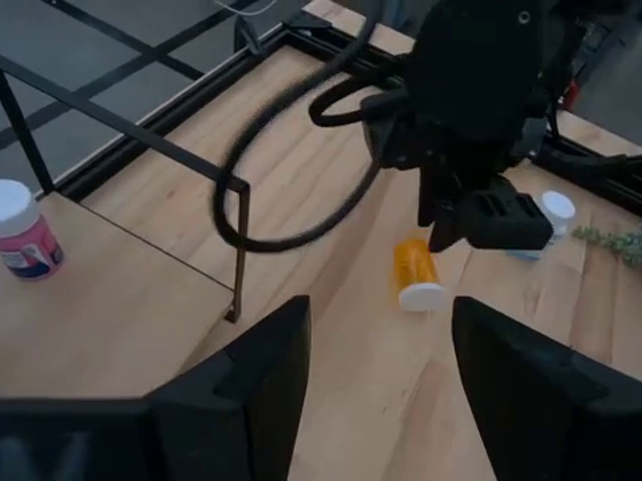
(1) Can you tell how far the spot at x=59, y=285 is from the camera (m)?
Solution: Approx. 0.356 metres
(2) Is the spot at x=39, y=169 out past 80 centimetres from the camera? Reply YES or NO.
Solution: NO
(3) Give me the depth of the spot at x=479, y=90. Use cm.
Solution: Approx. 20.1 centimetres
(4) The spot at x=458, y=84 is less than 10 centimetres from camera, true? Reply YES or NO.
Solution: NO
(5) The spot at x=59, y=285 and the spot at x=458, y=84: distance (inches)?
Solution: Approx. 13.1 inches
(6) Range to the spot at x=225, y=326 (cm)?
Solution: Approx. 40.8 centimetres
